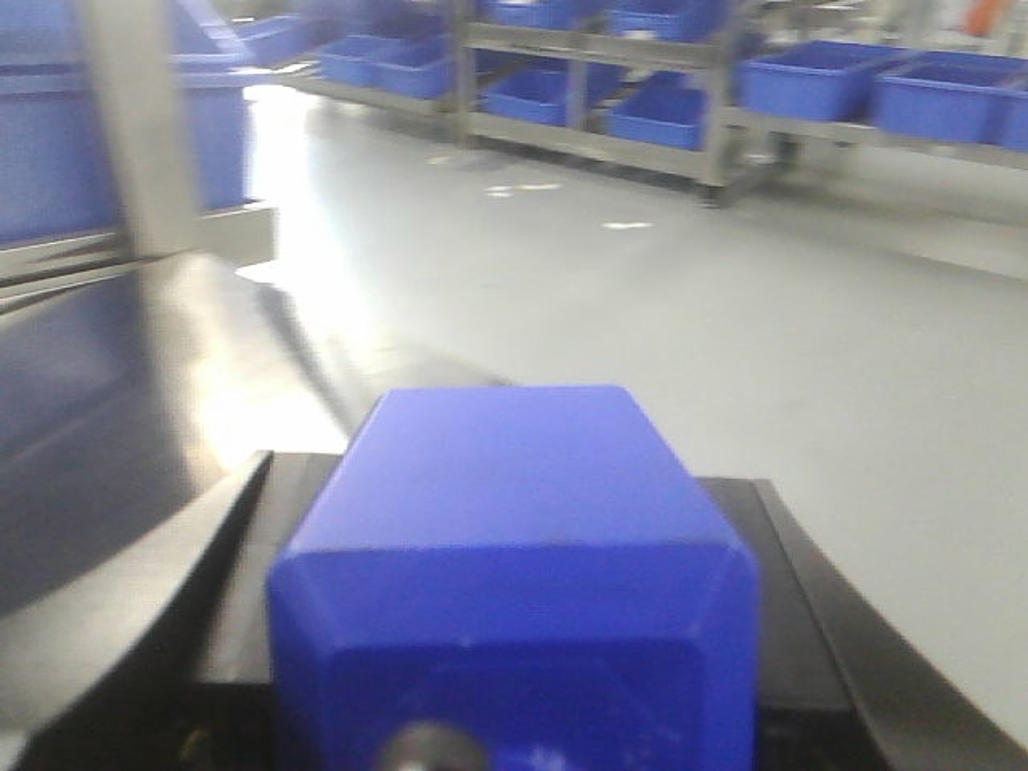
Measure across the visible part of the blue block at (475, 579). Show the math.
Actual size ≈ 4.1 cm
Opposite edges: (270, 579), (755, 579)
Apparent size = 755 − 270 = 485 px
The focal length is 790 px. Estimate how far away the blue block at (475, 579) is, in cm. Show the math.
Depth = focal length × actual size / apparent size = 790 × 4.1 / 485 = 6.7 cm
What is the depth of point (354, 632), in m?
0.06
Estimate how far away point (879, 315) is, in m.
2.31
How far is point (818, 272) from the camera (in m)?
2.56
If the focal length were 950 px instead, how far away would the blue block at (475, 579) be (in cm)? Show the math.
Depth = focal length × actual size / apparent size = 950 × 4.1 / 485 = 8.0 cm
